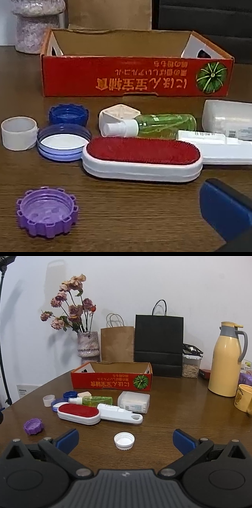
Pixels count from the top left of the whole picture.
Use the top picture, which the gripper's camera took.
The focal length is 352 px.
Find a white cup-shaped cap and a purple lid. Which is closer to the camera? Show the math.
White cup-shaped cap: at (19, 131), depth ≈ 43.9 cm
Purple lid: at (47, 212), depth ≈ 29.1 cm
Comparison: 29.1 < 43.9
Closer: purple lid
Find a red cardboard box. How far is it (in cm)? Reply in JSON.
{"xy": [138, 75], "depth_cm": 56.9}
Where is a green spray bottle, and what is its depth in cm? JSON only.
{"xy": [152, 124], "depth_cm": 41.5}
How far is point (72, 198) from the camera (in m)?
0.306
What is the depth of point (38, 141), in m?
0.413
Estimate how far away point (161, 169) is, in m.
0.349
